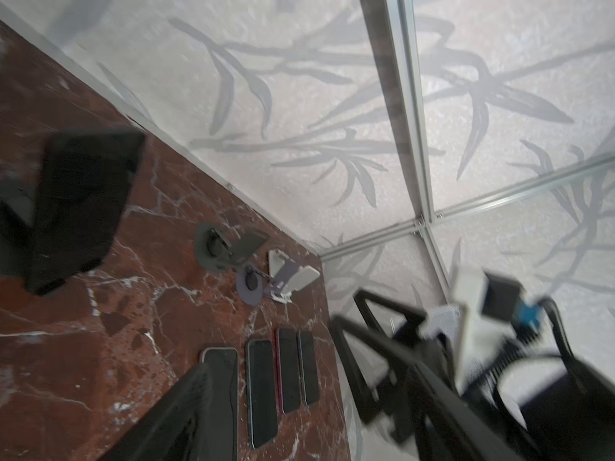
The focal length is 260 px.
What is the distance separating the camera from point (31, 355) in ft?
0.714

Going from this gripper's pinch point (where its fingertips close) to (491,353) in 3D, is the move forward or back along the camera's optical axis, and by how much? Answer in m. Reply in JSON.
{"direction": "forward", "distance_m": 0.112}

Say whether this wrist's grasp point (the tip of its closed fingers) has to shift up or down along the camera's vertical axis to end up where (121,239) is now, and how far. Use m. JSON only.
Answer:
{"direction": "up", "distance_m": 0.040}

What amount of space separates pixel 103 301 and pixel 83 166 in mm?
163

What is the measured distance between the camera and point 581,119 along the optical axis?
57.0 centimetres

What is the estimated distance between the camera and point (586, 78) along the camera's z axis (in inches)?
18.98

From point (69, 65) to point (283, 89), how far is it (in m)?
0.282

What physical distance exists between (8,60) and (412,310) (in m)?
0.484

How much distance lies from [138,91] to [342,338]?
43.8 centimetres

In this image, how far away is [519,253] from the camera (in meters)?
0.717

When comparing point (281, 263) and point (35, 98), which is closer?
point (35, 98)

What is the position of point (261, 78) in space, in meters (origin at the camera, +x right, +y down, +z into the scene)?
(-0.072, -0.222, 0.405)

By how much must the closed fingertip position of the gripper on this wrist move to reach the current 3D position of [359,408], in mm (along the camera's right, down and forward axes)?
(42, 82, 112)

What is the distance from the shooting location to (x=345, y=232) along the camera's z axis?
882 millimetres

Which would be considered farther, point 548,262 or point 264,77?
point 548,262

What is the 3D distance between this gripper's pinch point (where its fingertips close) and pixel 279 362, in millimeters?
464

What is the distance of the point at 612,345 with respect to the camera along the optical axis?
0.582m

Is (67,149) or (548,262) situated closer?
(67,149)

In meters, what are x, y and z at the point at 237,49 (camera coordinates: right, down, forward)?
(-0.100, -0.240, 0.367)

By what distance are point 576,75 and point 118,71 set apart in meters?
0.773

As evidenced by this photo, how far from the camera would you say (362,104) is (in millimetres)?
470

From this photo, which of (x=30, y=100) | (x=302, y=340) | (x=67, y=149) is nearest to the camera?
(x=67, y=149)

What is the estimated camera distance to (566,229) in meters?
0.690

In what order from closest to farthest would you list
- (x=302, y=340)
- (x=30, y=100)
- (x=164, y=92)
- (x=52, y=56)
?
(x=30, y=100) < (x=52, y=56) < (x=164, y=92) < (x=302, y=340)

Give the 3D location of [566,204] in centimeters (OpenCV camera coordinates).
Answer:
(71.4, -6.8, 70.8)

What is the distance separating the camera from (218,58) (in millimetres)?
372

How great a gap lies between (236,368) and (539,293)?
30.01 inches
